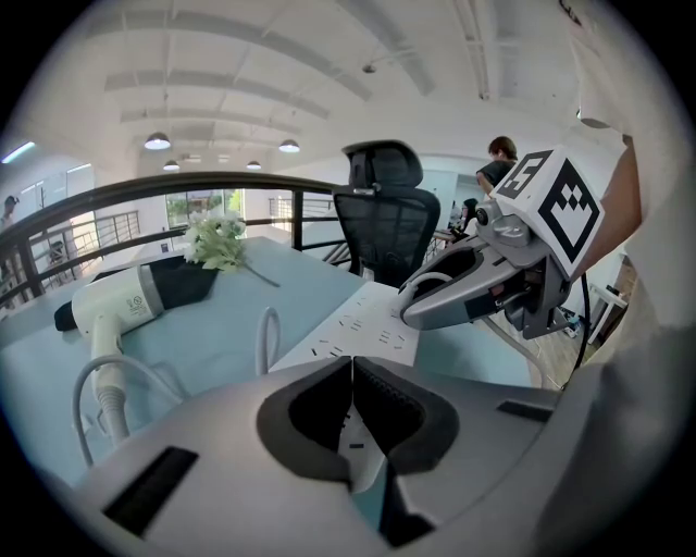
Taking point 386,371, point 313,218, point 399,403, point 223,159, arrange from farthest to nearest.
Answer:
1. point 223,159
2. point 313,218
3. point 386,371
4. point 399,403

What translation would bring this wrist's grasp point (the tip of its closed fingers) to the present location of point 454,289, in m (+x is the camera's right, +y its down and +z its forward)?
(0.073, -0.042, 0.007)

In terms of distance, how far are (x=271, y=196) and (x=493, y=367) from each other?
7.052 metres

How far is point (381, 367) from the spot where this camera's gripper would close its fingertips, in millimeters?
25

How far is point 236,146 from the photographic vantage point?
3942 mm

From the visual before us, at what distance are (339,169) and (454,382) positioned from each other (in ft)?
16.381

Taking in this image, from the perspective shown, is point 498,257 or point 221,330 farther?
point 221,330

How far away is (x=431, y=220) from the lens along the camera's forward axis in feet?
1.662

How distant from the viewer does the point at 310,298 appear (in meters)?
0.248

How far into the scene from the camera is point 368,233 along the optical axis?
743 mm

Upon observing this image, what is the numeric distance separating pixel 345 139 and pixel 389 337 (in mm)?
5056

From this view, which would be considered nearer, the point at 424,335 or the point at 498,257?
the point at 498,257

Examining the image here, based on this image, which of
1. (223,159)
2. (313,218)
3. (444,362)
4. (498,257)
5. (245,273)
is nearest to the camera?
(498,257)

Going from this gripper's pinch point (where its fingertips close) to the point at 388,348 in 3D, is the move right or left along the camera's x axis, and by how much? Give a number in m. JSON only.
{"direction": "right", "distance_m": 0.025}

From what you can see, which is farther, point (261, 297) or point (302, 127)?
point (302, 127)

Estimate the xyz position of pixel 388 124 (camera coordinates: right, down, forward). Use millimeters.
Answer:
(862, -3485, 2952)

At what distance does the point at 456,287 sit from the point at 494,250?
5.3cm

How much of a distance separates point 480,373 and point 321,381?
0.585 ft

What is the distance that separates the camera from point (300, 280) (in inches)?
11.77

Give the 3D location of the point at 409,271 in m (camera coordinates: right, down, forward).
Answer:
(0.252, -0.016, 0.689)

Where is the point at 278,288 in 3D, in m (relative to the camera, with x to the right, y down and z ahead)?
(-0.121, 0.023, 0.261)

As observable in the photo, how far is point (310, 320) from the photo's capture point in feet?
0.663

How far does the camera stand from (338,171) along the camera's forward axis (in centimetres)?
409.8

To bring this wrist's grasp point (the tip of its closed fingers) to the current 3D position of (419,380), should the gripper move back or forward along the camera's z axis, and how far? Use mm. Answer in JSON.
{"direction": "back", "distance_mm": 42}

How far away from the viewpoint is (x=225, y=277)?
26.6cm

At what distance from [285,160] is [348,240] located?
607.9 centimetres

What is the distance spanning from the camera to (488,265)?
10.7 centimetres
